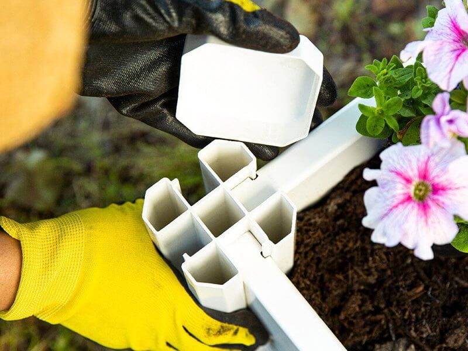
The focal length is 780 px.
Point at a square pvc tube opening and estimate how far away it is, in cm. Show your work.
Position in the image: (226, 158)
Opposite edges: (199, 157), (255, 160)
Size in the image = √((255 - 199)² + (160 - 157)²) = 56 px
True size ≈ 3.8 cm
Depth = focal length × true size / size in the image = 780 × 3.8 / 56 = 52.9 cm
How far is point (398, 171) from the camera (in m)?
0.407
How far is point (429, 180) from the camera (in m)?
0.407
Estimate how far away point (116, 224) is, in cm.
56.5
